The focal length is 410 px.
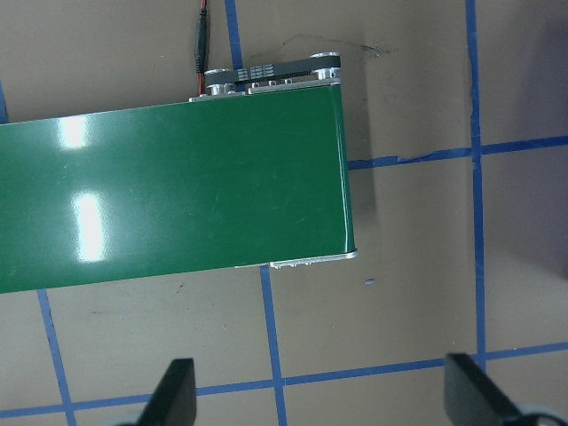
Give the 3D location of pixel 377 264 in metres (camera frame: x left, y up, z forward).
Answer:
(-0.098, -0.061, 0.455)

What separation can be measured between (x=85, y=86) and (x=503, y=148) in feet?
1.438

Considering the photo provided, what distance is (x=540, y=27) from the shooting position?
0.415 metres

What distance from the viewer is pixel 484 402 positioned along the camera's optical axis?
11.6 cm

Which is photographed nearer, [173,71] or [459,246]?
[173,71]

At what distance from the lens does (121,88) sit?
0.414 metres

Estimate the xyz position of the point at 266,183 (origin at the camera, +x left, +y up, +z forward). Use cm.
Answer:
(2.0, 2.4, 36.9)

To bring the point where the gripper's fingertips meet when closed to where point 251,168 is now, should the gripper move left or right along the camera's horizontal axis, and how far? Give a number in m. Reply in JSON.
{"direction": "left", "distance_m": 0.045}

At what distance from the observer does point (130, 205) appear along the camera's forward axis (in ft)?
1.212

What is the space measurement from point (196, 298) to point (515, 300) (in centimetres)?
36.1

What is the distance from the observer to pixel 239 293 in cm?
45.6

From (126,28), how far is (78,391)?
1.325ft

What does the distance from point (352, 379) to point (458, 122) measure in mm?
311

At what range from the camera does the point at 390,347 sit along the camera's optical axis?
0.473m

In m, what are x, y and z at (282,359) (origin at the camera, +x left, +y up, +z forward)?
(0.008, -0.172, 0.472)

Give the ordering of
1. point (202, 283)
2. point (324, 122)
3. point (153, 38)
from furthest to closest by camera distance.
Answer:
point (202, 283)
point (153, 38)
point (324, 122)

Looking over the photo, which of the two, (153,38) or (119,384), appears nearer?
(153,38)

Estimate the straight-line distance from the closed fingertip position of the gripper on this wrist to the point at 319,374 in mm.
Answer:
344

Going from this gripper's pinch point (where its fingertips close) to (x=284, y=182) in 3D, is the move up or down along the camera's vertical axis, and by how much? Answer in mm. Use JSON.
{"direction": "up", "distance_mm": 85}

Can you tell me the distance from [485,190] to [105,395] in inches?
19.22

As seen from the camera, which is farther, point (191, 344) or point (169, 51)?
point (191, 344)

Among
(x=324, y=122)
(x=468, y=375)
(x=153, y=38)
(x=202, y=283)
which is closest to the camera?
(x=468, y=375)

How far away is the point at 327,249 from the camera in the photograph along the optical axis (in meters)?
0.378

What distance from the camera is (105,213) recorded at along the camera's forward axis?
0.370 metres

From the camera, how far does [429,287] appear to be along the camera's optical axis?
46.1 cm

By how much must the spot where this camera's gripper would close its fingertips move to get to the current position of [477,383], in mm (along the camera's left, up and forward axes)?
(-45, 8, -38)

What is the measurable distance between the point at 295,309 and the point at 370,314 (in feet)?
0.282
